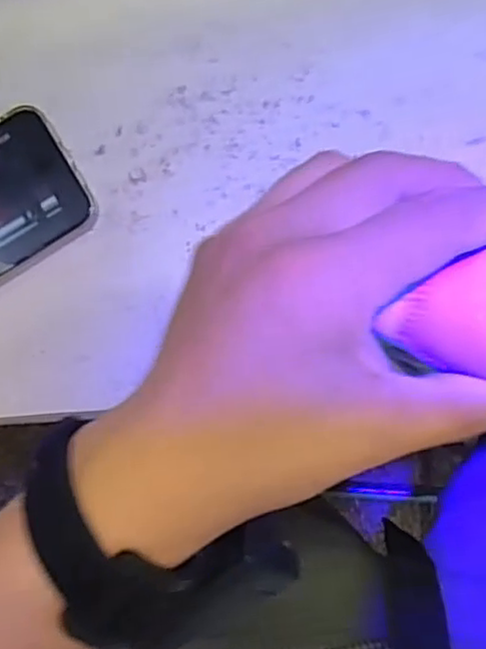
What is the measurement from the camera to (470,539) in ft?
1.841

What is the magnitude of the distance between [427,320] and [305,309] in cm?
5.3

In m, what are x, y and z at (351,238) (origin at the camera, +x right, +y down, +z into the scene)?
(0.030, -0.024, 0.195)

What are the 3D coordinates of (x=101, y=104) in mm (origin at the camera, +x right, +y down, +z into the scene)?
(-82, -127, 391)

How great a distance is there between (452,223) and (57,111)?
0.904ft

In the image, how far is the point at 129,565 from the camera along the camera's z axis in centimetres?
21.3

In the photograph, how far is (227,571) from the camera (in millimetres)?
242

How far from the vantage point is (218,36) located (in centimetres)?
38.5

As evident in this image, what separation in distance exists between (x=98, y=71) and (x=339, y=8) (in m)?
0.141

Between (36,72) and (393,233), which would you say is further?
(36,72)

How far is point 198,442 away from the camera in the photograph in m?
0.203

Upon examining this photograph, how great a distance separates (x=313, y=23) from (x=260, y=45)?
0.032 meters

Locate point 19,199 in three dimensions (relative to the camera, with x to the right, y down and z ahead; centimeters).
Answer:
(-12.5, -7.0, 37.7)

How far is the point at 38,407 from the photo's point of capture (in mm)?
387

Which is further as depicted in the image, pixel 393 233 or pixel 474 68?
pixel 474 68

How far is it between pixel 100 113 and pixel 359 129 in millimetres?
147

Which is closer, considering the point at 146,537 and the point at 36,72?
the point at 146,537

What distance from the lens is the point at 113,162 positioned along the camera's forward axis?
38.4 cm

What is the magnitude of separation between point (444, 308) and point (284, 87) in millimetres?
209

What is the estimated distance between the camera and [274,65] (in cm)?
38.2

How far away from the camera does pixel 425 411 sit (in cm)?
21.8
